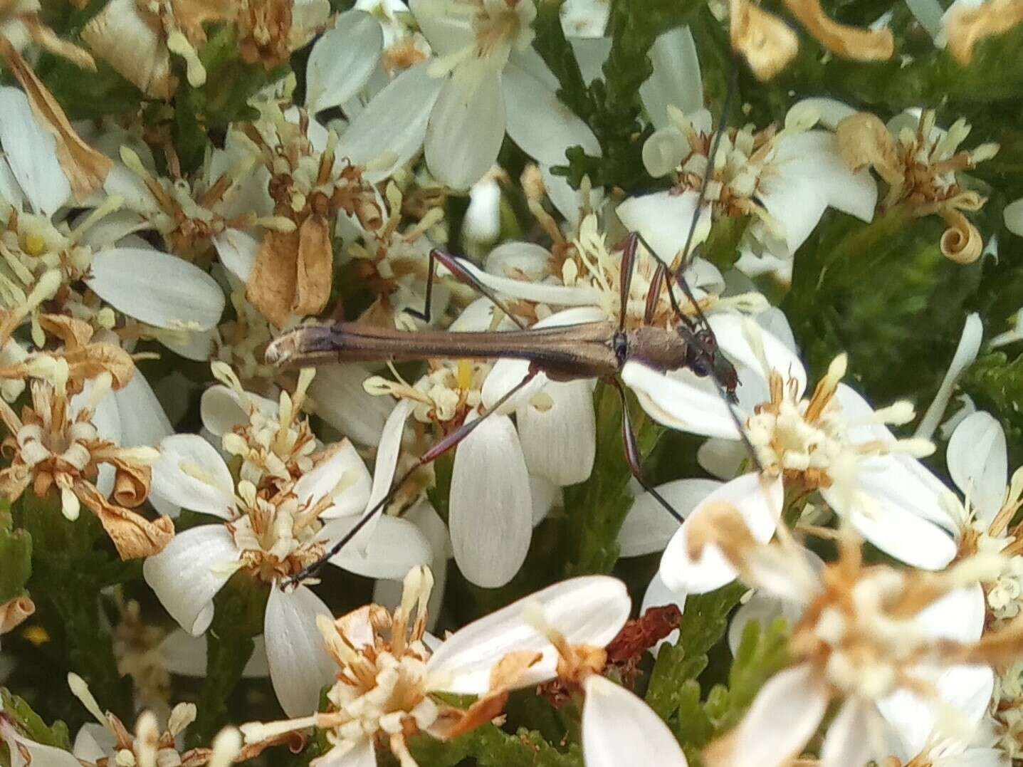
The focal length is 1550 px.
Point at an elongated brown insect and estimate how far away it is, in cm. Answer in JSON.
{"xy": [536, 346], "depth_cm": 5.6}
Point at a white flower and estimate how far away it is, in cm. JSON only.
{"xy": [453, 666], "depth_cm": 4.7}
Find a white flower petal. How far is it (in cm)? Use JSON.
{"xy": [515, 633], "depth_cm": 4.7}
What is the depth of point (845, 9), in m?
0.057
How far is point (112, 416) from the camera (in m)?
0.053
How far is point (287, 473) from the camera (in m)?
0.053
